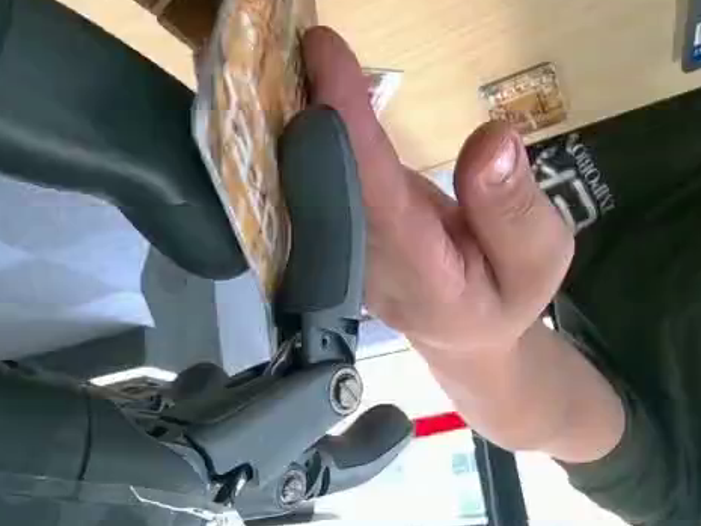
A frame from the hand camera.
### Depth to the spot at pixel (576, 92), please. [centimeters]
It's 54.5 cm away.

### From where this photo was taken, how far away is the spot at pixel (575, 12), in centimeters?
45.6 cm from the camera.

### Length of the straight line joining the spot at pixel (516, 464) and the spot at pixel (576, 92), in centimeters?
About 283.9 cm.

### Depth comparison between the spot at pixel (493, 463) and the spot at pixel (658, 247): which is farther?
The spot at pixel (493, 463) is the more distant one.

